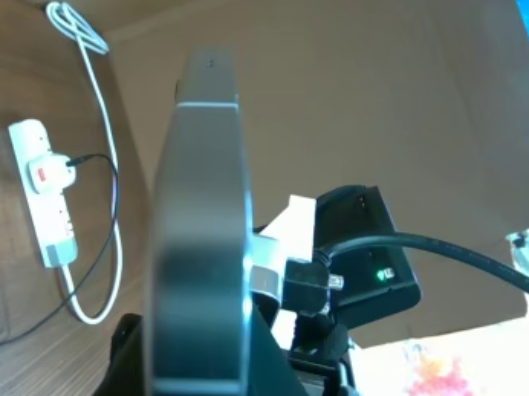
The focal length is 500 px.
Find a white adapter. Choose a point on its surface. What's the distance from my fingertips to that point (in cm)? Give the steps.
Where the fingertips would meet: pixel (202, 323), depth ≈ 9.5 cm
White adapter: pixel (48, 176), depth ≈ 64.3 cm
Forward = object depth − fingertip depth = 64.3 − 9.5 = 54.8 cm
Right of the fingertips ≈ -20.6 cm
Down from the fingertips ≈ 0.4 cm
Distance = √(forward² + right² + down²) = √(54.8² + (-20.6)² + 0.4²) = 58.5 cm
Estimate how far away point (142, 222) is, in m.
0.986
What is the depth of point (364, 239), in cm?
23.5
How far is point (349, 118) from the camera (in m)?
0.954
